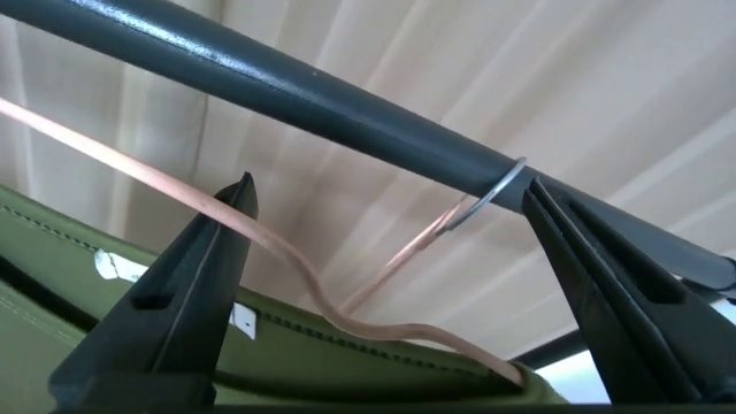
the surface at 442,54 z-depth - 50 centimeters
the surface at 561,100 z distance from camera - 56 centimeters
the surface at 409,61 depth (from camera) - 51 centimeters
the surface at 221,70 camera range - 12 centimeters
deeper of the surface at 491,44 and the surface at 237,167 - the surface at 237,167
